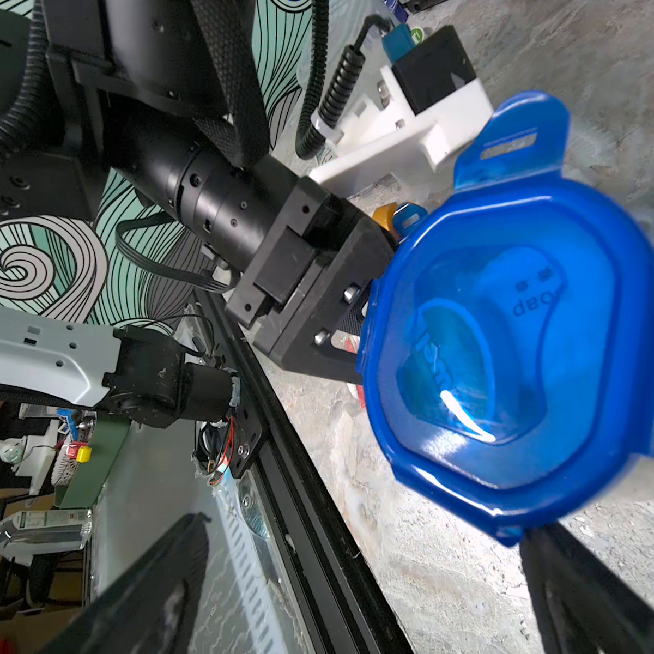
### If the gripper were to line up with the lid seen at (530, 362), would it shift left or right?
Right.

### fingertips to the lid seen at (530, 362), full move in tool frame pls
1.7 inches to the right, 1.5 inches up, 0.6 inches forward.

